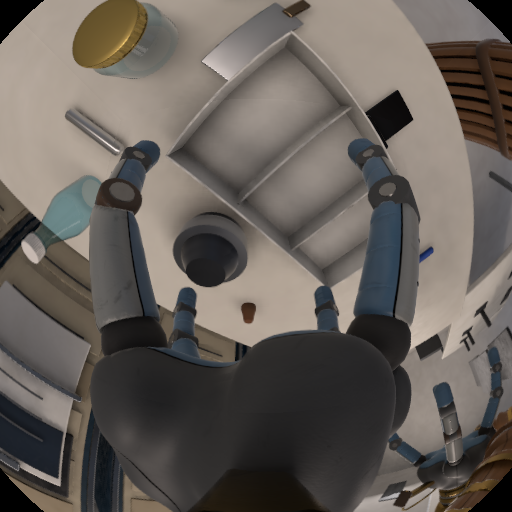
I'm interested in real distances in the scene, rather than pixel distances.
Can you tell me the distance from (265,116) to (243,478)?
0.844 feet

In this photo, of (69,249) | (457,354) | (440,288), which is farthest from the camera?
(457,354)

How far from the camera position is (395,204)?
64mm

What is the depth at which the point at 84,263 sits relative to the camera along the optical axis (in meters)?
0.916

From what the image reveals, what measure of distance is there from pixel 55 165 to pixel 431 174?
631mm

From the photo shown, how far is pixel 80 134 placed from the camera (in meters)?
0.173

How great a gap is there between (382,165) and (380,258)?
0.058 m

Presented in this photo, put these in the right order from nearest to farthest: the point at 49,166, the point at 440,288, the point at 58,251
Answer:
the point at 49,166
the point at 440,288
the point at 58,251

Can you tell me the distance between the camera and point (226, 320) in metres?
0.453

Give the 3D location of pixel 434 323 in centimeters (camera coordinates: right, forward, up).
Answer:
(77.1, 58.6, -29.2)

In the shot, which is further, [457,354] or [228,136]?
[457,354]

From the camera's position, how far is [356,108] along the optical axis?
0.147 m

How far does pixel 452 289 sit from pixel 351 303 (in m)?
0.435

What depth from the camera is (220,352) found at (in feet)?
4.655

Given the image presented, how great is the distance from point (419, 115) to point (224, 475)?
363 mm

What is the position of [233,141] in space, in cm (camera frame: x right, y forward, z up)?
(-2.6, 20.8, 13.5)

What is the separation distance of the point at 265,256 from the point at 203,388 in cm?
29.0

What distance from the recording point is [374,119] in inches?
7.10

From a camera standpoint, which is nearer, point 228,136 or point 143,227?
point 228,136

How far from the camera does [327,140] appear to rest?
8.09 inches

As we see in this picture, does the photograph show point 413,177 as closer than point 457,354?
Yes

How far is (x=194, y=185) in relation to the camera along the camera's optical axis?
24.7 centimetres

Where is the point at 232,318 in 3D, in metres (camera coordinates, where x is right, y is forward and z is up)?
(-0.055, 0.448, -0.145)
